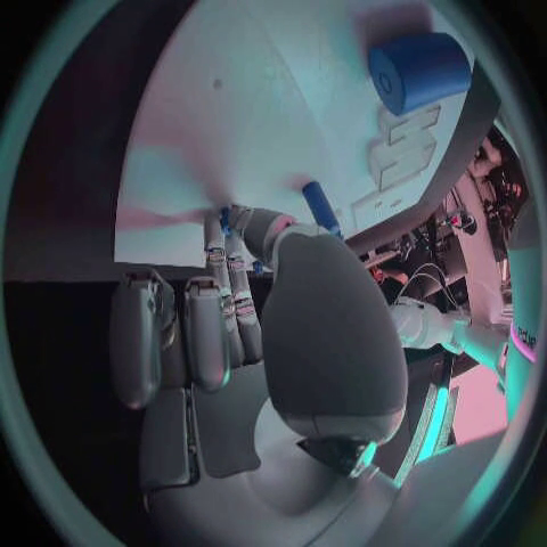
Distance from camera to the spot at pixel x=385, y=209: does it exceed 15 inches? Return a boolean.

False

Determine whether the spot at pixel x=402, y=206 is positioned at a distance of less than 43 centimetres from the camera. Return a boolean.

True

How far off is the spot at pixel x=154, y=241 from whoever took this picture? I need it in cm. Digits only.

13.3

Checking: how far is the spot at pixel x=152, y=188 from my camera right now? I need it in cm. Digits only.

8.1

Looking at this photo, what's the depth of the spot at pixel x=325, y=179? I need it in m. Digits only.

0.131

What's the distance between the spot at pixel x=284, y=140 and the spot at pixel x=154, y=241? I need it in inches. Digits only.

5.7

